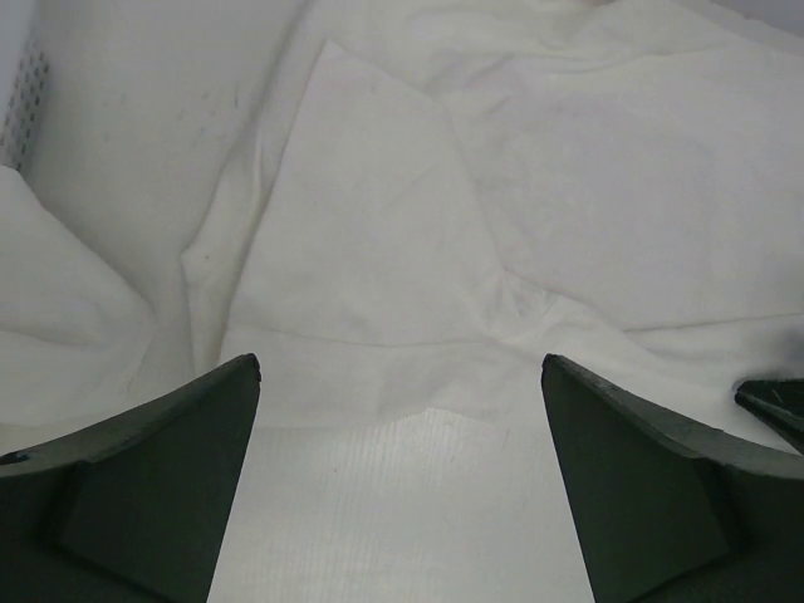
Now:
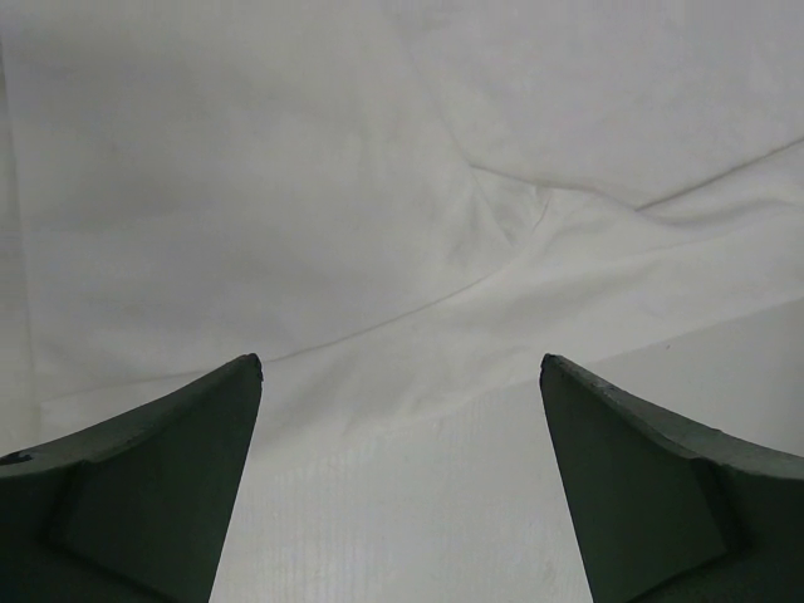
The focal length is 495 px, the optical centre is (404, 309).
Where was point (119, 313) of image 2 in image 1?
[352, 390]
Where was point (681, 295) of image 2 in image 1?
hidden
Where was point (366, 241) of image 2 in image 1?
[494, 370]
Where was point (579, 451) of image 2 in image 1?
on the gripper
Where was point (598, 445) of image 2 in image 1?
on the gripper
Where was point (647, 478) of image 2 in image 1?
on the gripper
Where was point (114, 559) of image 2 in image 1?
on the gripper
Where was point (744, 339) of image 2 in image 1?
hidden
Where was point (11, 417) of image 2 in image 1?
[282, 442]
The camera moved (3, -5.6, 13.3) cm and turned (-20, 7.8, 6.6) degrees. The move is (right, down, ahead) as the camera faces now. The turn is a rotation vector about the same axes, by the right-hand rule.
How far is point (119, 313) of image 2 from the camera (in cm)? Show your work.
In image 1: (352, 390)
Lens distortion: small
Corrected for the turn = (352, 390) rotated by (20, -7.8, -6.6) degrees = (282, 225)
Parallax in x = 282 − 119 = 163 px
Pixels from centre = 282 − 404 = -122 px
Depth = (focal length × move right − pixels from centre × move ahead) ÷ parallax = (495 × 3 − (-122) × 13.3) ÷ 163 = (1485 − (-1622.6)) ÷ 163 = 3107.6 ÷ 163 = 19.1 cm
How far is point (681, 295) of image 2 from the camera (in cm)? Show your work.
In image 1: hidden, so can't triangulate
Depth ≈ 30.5 cm
